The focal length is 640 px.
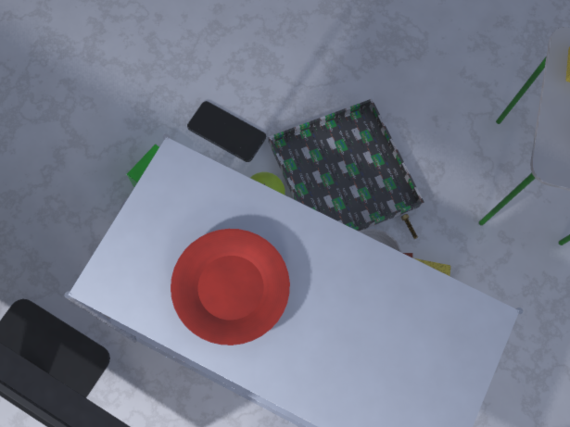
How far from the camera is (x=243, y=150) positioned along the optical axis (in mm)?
1337

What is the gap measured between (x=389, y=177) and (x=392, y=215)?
0.301 ft

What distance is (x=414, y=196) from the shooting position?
1322mm

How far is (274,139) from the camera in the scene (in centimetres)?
134.2

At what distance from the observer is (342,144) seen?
135.6 cm

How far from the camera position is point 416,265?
32.35 inches

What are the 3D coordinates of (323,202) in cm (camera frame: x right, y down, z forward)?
(7.8, -2.3, 131.4)

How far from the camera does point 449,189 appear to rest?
4.384ft

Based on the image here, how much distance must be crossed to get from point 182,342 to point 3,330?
0.59 m

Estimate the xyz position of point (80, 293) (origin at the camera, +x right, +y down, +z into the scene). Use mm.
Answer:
(-254, 99, 795)

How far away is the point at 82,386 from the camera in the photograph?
1175 millimetres

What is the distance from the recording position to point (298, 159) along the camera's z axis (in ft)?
4.40

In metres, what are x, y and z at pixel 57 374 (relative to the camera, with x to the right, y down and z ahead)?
(-0.420, 0.298, 1.180)

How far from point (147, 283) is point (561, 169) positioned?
66.9 centimetres

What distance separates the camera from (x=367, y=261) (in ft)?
2.69

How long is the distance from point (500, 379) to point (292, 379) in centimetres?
61.3
